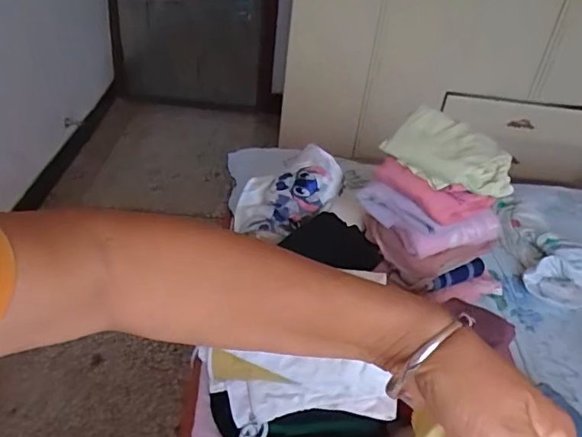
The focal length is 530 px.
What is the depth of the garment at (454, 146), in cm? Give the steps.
Edge pixels: (396, 130), (512, 192)
Actual span ≈ 28.9 cm
Span in pixels = √((512 - 396)² + (192 - 130)²) = 132 px
Distance = focal length × actual span / span in pixels = 530 × 28.9 / 132 = 116.0 cm
